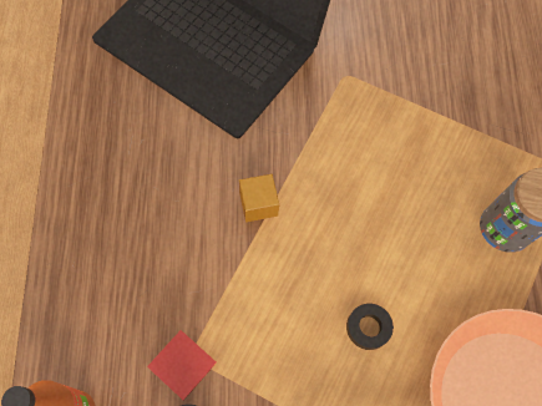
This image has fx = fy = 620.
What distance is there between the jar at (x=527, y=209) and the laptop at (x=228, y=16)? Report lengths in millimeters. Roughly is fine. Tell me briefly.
Around 583 mm.
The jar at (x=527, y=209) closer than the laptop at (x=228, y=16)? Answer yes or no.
Yes.
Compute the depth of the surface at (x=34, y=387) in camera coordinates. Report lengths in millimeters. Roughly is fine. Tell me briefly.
I'd say 685 mm.
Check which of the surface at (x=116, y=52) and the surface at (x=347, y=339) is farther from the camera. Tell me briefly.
The surface at (x=116, y=52), it's more distant.
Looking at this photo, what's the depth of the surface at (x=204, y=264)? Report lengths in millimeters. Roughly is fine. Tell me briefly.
Roughly 923 mm.
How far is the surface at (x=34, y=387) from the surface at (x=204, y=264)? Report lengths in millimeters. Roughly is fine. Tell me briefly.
~315 mm
